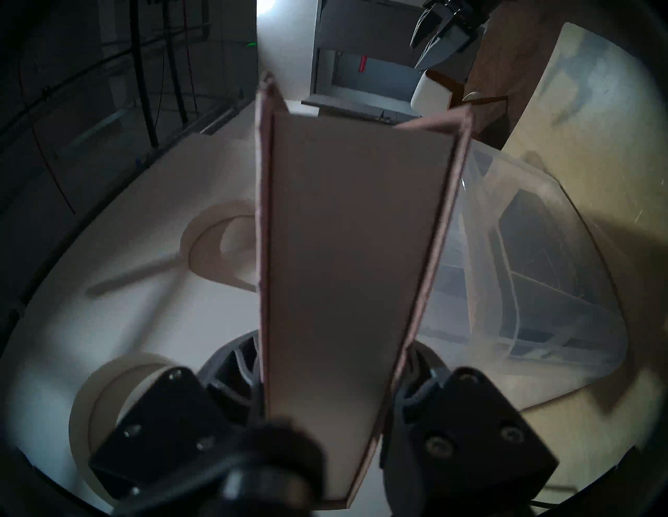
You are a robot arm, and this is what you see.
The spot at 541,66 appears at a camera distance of one hundred thirty-four centimetres.
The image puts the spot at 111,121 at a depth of three hundred seventeen centimetres.
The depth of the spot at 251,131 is three hundred fourteen centimetres.
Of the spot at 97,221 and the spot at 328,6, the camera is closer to the spot at 97,221.
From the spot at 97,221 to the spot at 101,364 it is one hundred eighteen centimetres.
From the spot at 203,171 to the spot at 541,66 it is two hundred seventy-nine centimetres.
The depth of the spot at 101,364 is one hundred nine centimetres.
